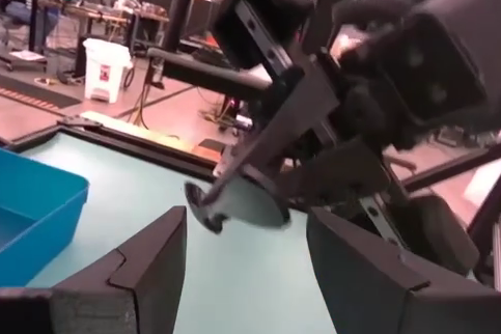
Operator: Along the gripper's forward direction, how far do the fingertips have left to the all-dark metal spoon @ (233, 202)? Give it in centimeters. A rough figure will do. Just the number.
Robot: 4
